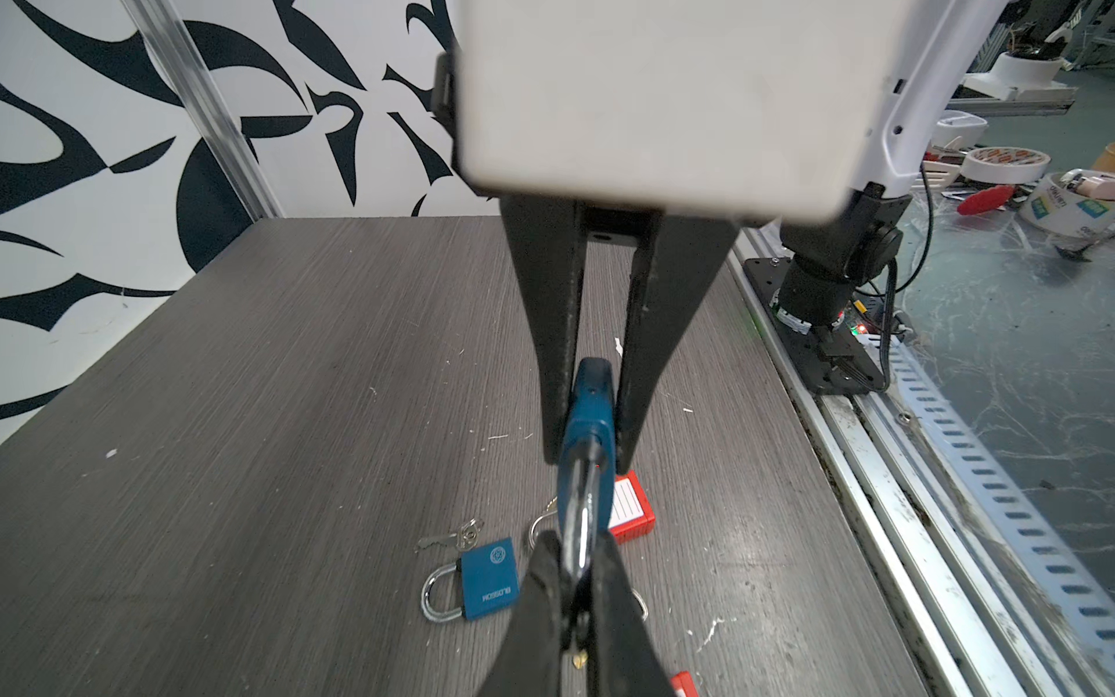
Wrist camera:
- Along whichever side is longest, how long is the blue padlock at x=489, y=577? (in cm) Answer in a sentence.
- At full length, the blue padlock at x=489, y=577 measures close to 6.4 cm.
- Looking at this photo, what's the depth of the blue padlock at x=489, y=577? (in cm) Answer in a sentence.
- The estimated depth of the blue padlock at x=489, y=577 from the camera is 25.1 cm.
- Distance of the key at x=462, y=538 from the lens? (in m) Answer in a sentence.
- The camera sees the key at x=462, y=538 at a depth of 0.279 m.
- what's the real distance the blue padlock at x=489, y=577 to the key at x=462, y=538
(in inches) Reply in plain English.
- Straight-line distance, the blue padlock at x=489, y=577 to the key at x=462, y=538: 1.6 in.
